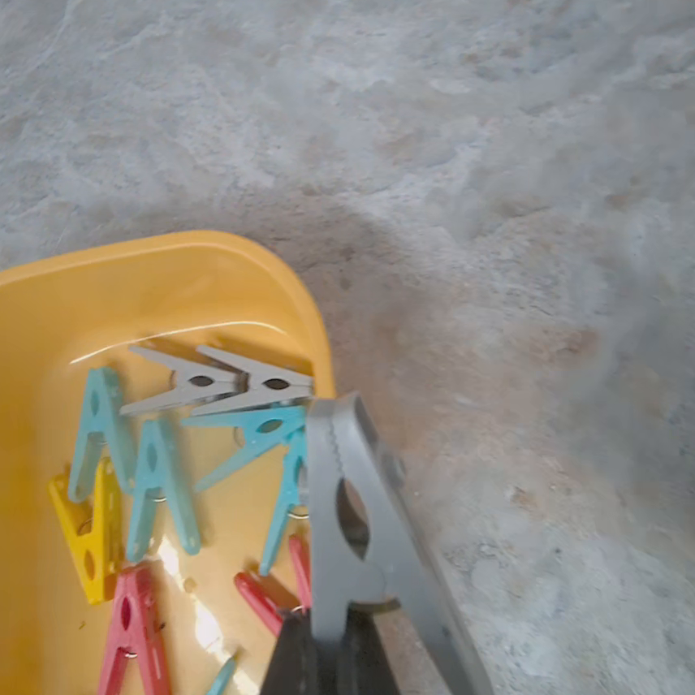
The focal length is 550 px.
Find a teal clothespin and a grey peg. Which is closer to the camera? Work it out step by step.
Teal clothespin: pixel (101, 426), depth ≈ 24.1 cm
Grey peg: pixel (382, 571), depth ≈ 8.4 cm
Depths: 8.4 < 24.1
Answer: grey peg
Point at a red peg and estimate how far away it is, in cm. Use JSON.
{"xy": [133, 626], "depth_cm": 22.3}
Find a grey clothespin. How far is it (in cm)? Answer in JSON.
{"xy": [204, 382], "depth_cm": 23.7}
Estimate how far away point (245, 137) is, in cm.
27.3
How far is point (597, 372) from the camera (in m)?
0.22
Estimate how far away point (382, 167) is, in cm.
25.4
